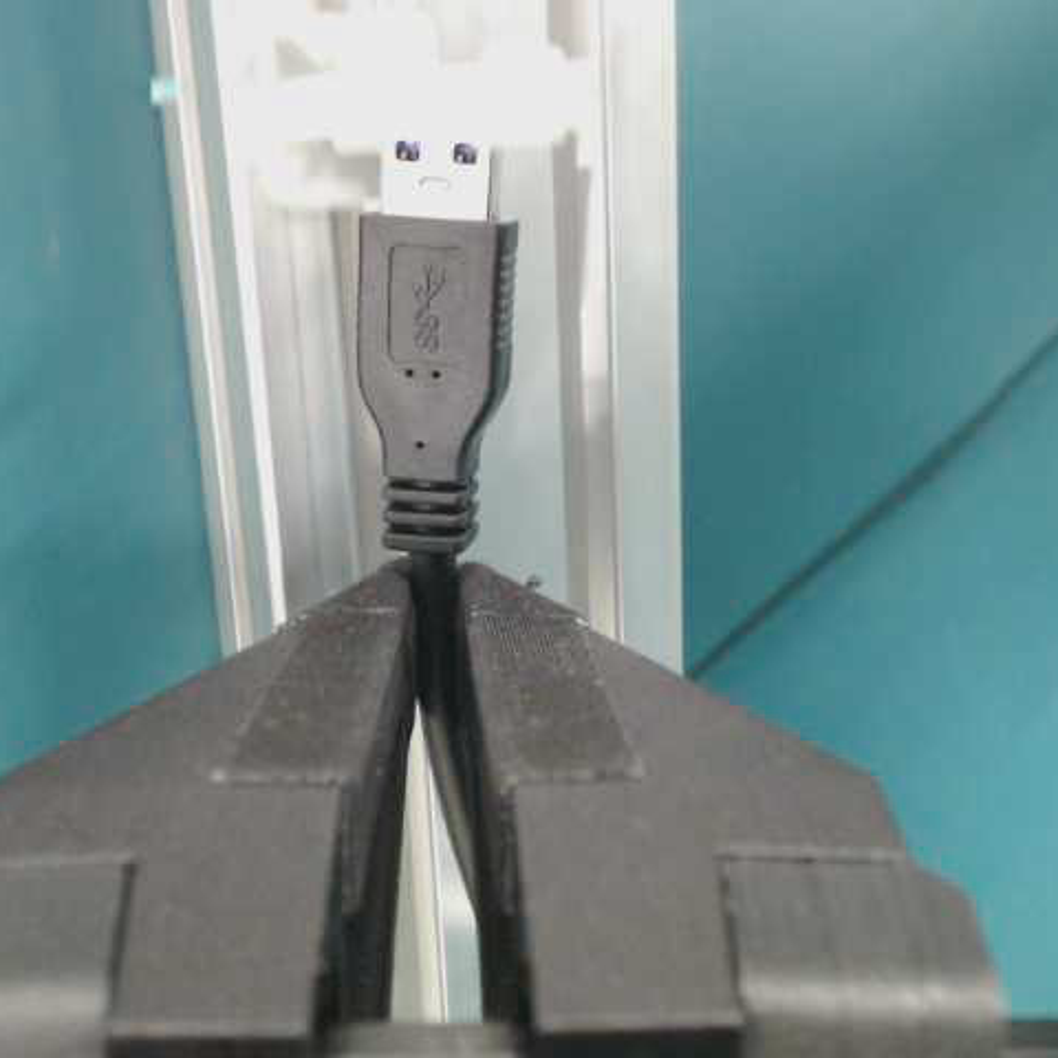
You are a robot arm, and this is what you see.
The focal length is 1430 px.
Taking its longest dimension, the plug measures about 4 centimetres.
